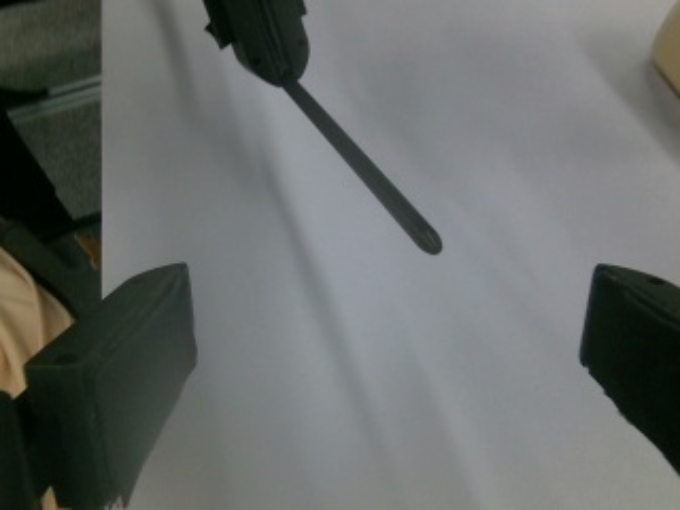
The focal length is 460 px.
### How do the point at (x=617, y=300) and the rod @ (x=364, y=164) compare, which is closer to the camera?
Measured from the camera, the closer of the point at (x=617, y=300) and the rod @ (x=364, y=164) is the point at (x=617, y=300).

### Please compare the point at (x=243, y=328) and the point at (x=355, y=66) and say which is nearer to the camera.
Of the point at (x=355, y=66) and the point at (x=243, y=328), the one nearer the lens is the point at (x=243, y=328).

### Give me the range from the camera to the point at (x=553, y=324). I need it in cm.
The distance from the camera to the point at (x=553, y=324) is 19.8 cm.

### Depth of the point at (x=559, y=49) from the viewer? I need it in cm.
The point at (x=559, y=49) lies at roughly 26.9 cm from the camera.

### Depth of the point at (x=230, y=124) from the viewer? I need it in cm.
The depth at the point at (x=230, y=124) is 26.8 cm.

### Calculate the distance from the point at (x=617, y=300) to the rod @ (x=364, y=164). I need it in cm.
The distance from the point at (x=617, y=300) to the rod @ (x=364, y=164) is 7.2 cm.

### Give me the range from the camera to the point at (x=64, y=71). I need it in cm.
The distance between the lens and the point at (x=64, y=71) is 144.4 cm.

